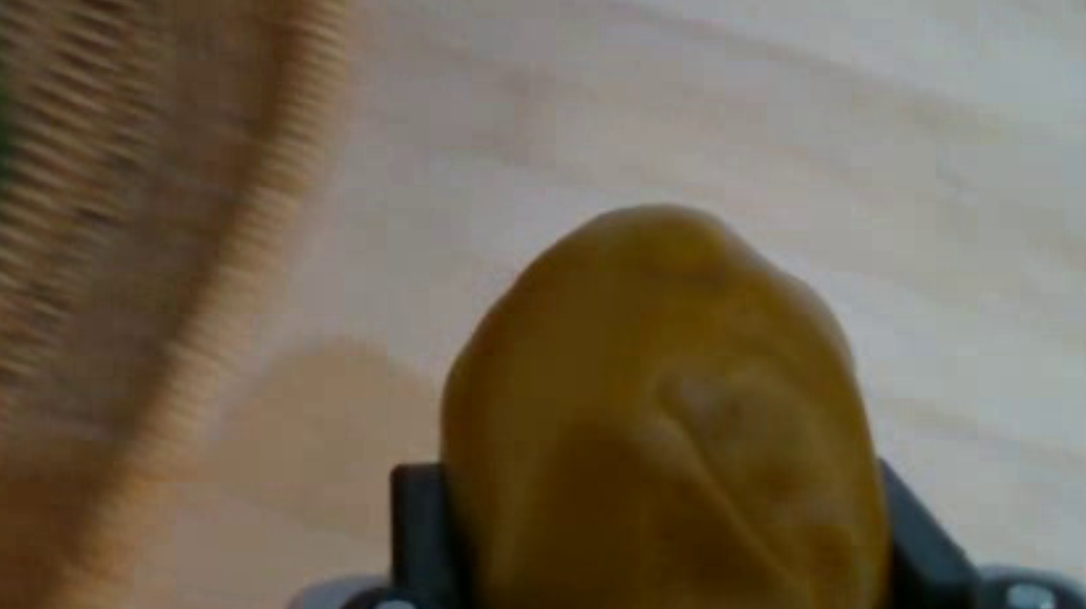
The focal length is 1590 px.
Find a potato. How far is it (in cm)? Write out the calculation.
Location: (678, 486)
Opposite edges: (453, 510), (885, 496)
Apparent size = sqrt((885 - 453)**2 + (510 - 496)**2) = 432 px
Actual size ~ 4.1 cm
Depth = focal length * actual size / apparent size = 1590 * 4.1 / 432 = 15.1 cm
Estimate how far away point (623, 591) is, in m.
0.145
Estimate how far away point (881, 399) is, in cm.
38.1
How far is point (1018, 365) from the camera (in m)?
0.382
